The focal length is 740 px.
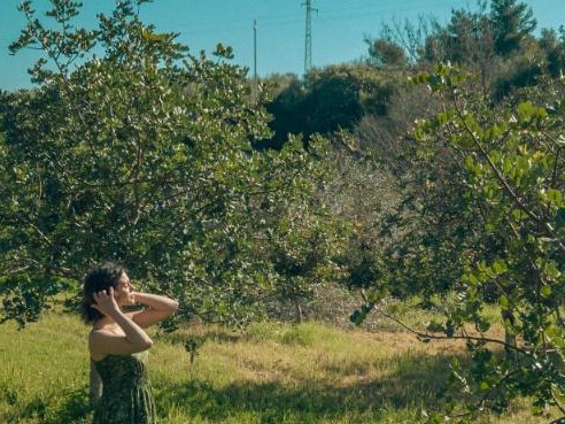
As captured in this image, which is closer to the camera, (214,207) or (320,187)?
(214,207)

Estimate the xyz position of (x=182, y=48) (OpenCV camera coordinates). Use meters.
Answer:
(-1.16, -1.89, 9.17)

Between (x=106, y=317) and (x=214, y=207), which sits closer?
(x=106, y=317)

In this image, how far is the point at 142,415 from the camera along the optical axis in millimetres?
5255

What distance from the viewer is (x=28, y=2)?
8.80 metres

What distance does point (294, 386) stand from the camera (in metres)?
11.6

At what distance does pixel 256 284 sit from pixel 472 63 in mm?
28180

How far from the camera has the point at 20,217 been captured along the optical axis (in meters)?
8.15

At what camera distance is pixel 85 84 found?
28.5 ft

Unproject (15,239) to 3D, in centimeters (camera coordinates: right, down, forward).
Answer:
(-277, 32, 799)

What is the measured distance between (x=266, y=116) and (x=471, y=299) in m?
5.77

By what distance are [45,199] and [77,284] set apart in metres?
1.15

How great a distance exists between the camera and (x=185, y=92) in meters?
9.28

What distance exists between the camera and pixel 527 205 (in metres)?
4.45

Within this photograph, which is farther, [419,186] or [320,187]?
[320,187]

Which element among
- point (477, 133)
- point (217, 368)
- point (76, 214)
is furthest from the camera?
point (217, 368)

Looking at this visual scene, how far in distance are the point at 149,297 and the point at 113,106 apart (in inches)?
125

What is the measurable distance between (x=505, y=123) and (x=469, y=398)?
7697 mm

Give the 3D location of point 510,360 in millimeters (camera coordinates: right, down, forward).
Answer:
(1365, 883, 4245)

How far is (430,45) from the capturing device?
1560 inches

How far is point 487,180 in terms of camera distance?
4.39 metres

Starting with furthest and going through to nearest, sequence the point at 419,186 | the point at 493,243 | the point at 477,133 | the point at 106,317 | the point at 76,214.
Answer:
the point at 419,186, the point at 493,243, the point at 76,214, the point at 106,317, the point at 477,133

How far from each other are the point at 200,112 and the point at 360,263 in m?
10.6
